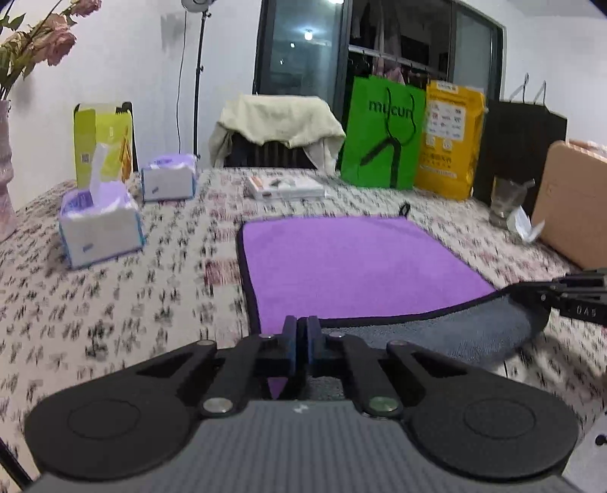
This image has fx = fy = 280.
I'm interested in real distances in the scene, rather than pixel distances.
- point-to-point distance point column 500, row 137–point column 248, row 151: 111.5 centimeters
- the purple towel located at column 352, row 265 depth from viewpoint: 30.5 centimeters
